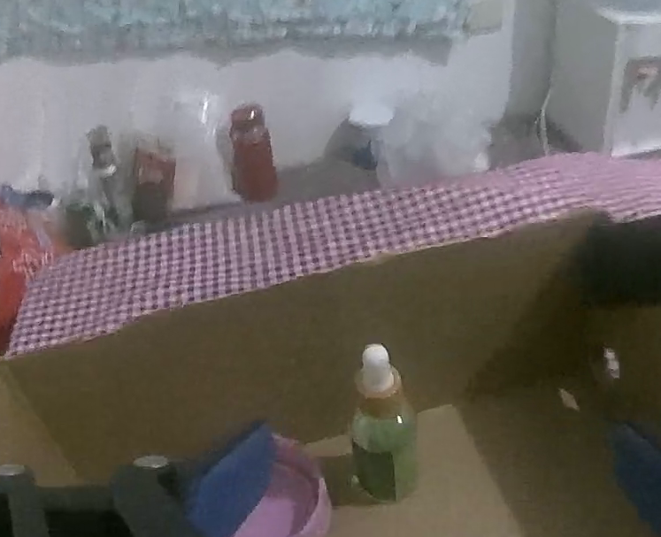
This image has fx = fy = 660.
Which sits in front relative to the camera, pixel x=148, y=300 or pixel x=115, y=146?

pixel x=148, y=300

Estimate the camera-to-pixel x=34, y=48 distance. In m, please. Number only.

1.24

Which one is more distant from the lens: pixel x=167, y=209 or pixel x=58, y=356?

pixel x=167, y=209

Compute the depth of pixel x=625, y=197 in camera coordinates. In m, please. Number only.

0.52

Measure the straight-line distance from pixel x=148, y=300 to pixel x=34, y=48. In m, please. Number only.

1.03

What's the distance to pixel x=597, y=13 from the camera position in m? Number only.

1.28

